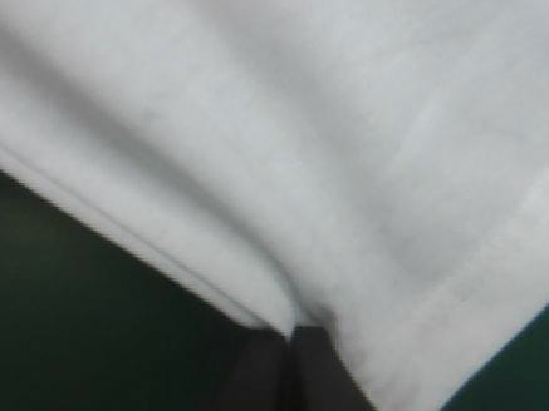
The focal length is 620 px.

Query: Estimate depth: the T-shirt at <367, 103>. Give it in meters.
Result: 0.116 m
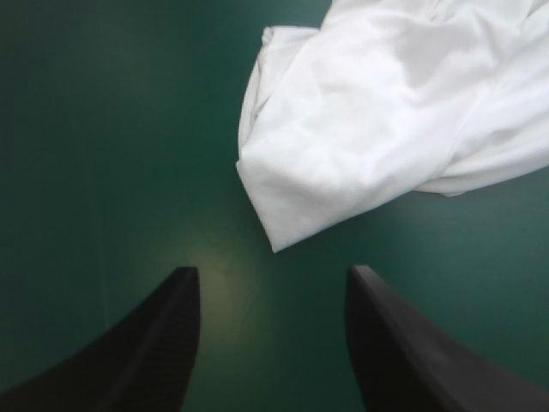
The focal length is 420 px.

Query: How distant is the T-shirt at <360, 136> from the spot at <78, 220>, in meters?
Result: 0.226 m
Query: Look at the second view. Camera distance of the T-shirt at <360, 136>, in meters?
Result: 0.256 m
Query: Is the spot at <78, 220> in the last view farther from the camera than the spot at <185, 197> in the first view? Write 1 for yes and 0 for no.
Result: 1
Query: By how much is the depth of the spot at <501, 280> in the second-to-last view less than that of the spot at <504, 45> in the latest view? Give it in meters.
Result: 0.123 m
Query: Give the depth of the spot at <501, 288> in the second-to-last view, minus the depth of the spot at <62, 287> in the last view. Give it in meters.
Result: -0.199 m
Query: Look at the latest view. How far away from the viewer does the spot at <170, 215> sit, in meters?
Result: 0.316 m
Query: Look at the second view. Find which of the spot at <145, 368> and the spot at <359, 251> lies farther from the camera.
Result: The spot at <359, 251>
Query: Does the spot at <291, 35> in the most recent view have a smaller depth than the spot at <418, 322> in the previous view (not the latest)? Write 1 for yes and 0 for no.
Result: 0
